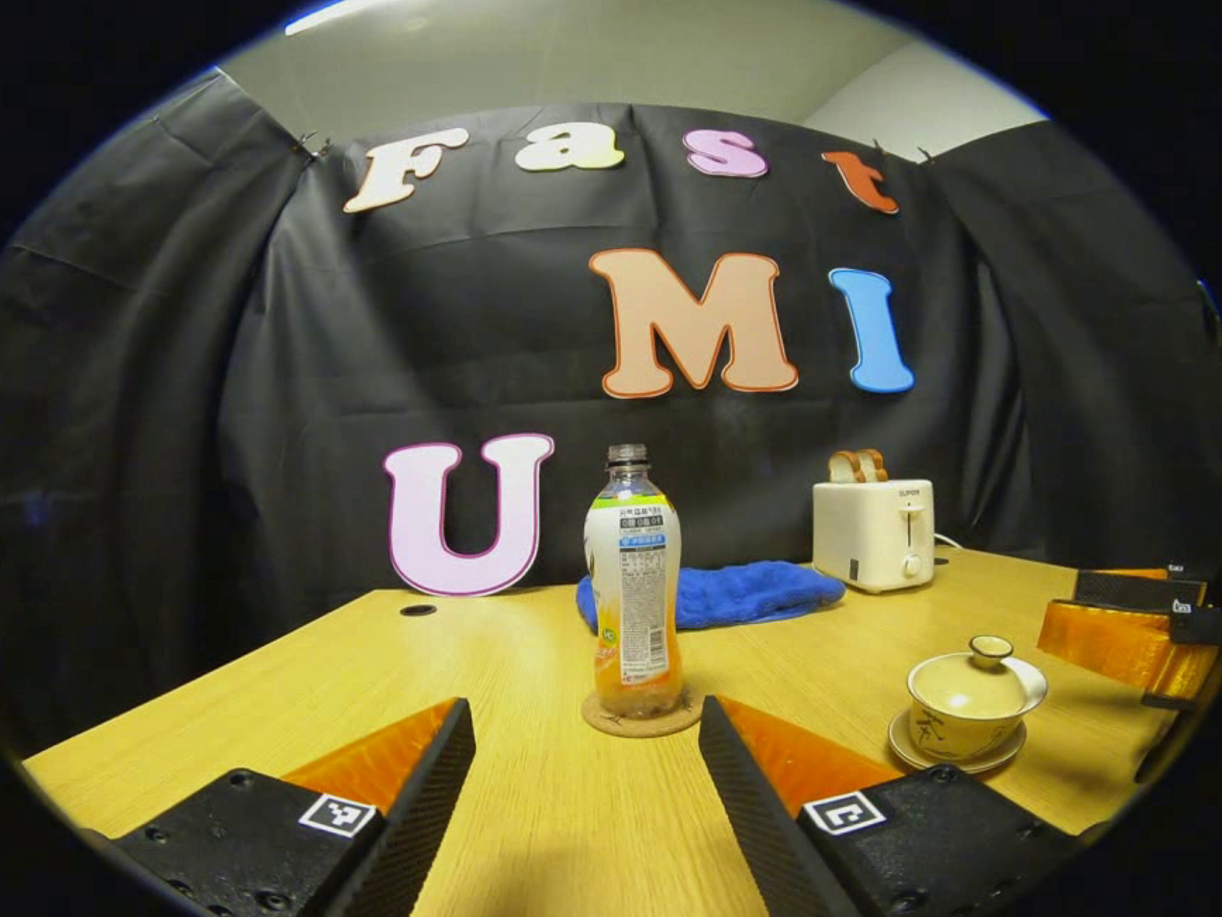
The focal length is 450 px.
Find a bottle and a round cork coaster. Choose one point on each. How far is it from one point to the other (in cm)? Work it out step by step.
Bottle: pixel (628, 527), depth ≈ 25.8 cm
Round cork coaster: pixel (617, 724), depth ≈ 27.7 cm
Gap in the image plane ≈ 15.6 cm
Depth gap = 27.7 - 25.8 = 1.9 cm
Distance = sqrt(gap in the image plane^2 + depth gap^2) = sqrt(15.6^2 + 1.9^2) = 15.7 cm
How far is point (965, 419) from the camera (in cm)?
70.4
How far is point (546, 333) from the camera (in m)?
0.692
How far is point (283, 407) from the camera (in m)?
0.654
